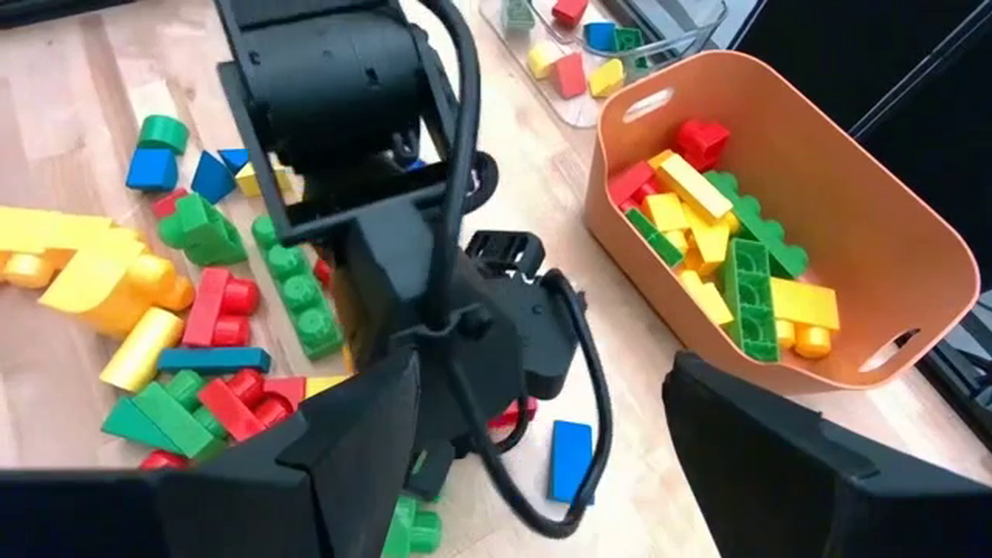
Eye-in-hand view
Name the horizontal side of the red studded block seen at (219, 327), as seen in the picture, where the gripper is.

right

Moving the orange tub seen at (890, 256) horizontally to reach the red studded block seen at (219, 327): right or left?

left

